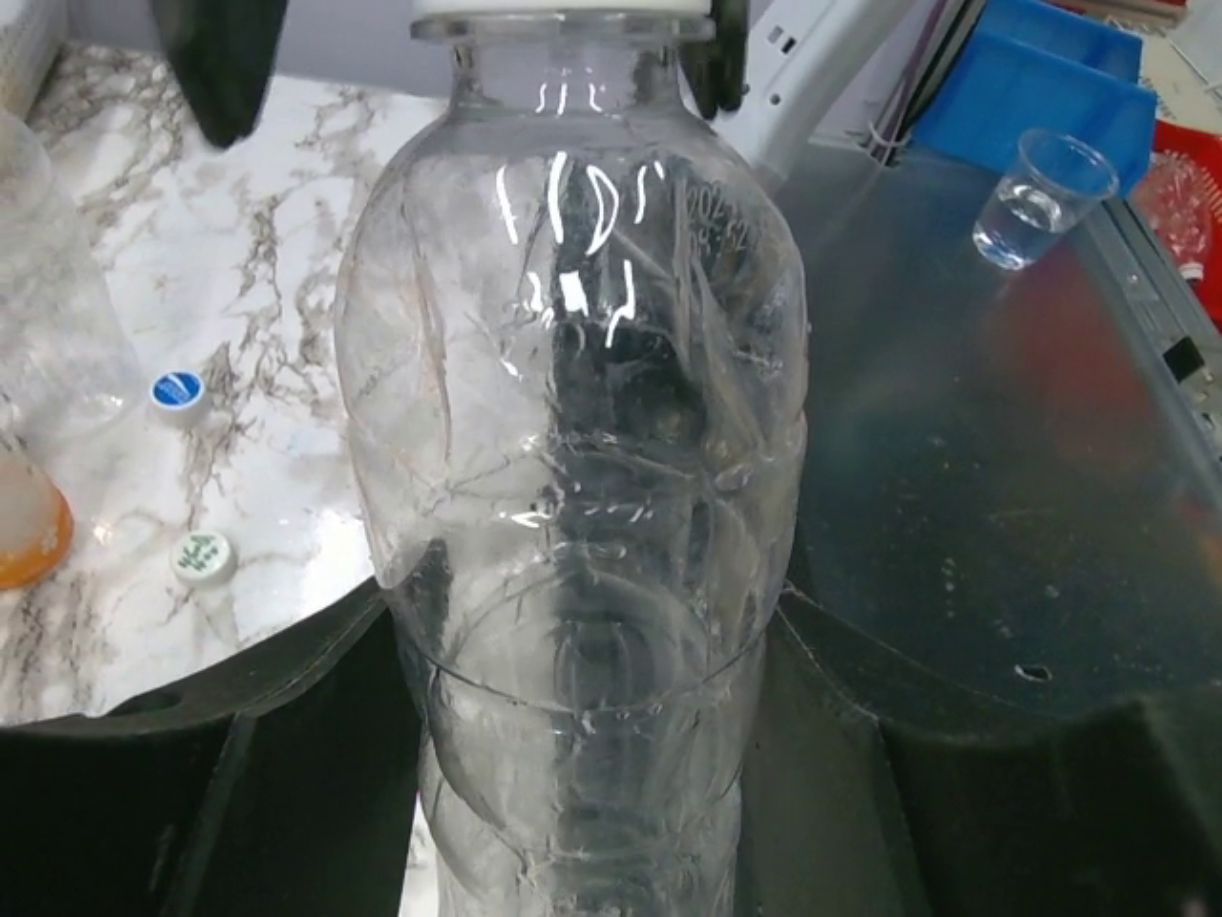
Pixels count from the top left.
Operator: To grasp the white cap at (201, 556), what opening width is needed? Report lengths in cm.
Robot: 3.3 cm
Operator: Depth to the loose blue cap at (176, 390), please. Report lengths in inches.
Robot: 16.8 in
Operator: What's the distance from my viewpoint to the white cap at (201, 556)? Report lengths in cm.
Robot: 38.7 cm
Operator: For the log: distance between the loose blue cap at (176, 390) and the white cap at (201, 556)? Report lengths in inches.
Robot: 4.2 in
